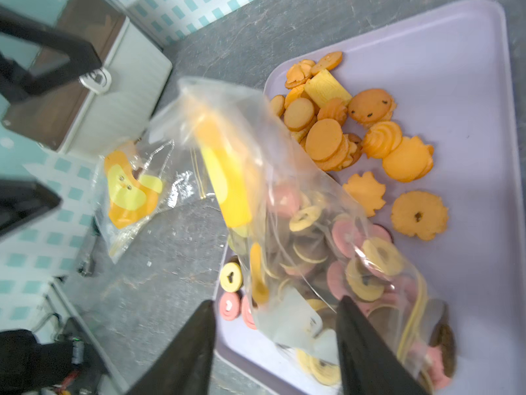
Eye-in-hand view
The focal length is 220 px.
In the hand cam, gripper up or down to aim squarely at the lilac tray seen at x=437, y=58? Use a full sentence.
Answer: Going by the hand-eye camera, the hand must shift toward the lilac tray seen at x=437, y=58 up.
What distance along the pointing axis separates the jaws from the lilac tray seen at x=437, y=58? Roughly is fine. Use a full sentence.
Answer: For the fingertips to be even with the lilac tray seen at x=437, y=58, the arm must advance 20 centimetres.
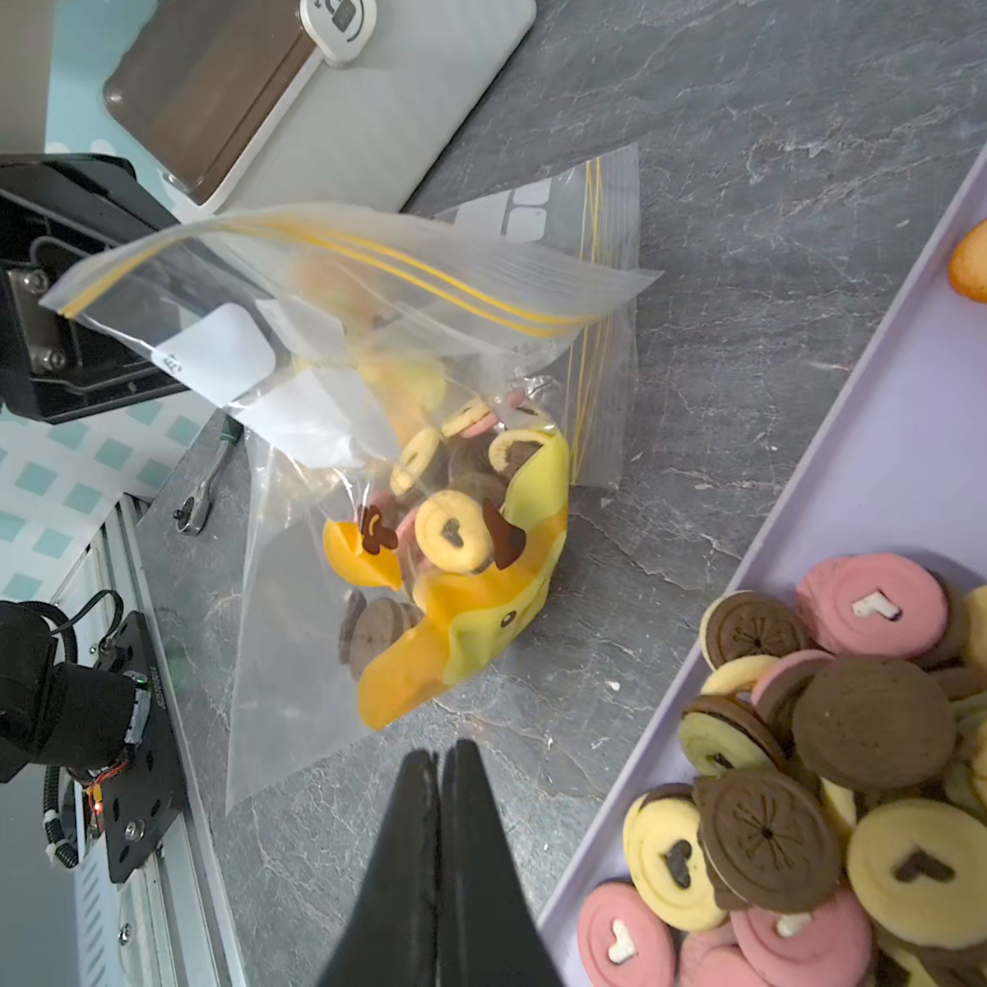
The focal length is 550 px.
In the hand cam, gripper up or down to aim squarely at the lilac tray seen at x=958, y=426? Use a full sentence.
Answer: Going by the hand-eye camera, the hand must shift toward the lilac tray seen at x=958, y=426 up.
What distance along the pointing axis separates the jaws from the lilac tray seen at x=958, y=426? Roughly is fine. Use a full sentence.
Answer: For the fingertips to be even with the lilac tray seen at x=958, y=426, the arm must advance 11 centimetres.
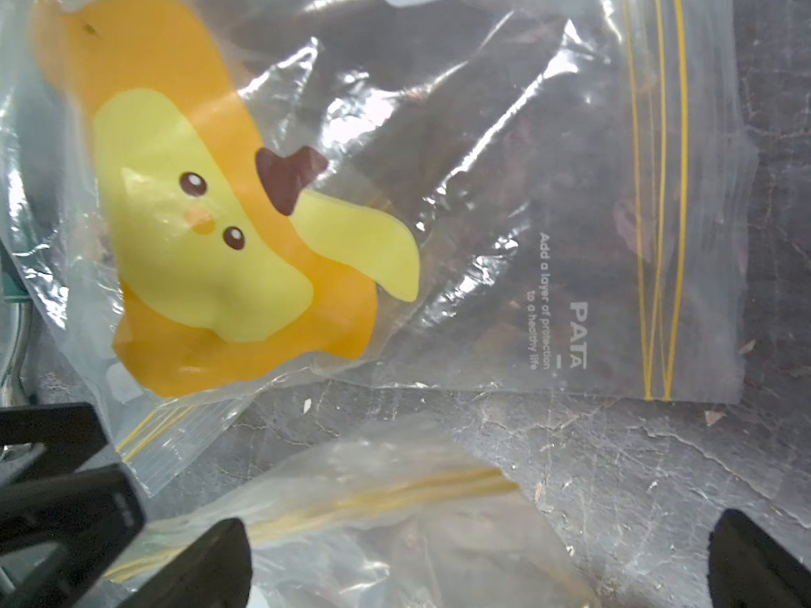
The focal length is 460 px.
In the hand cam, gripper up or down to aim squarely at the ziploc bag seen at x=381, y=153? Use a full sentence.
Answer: Going by the hand-eye camera, the hand must shift toward the ziploc bag seen at x=381, y=153 up.
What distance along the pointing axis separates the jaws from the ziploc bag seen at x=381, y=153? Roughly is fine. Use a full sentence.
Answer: For the fingertips to be even with the ziploc bag seen at x=381, y=153, the arm must advance 8 centimetres.
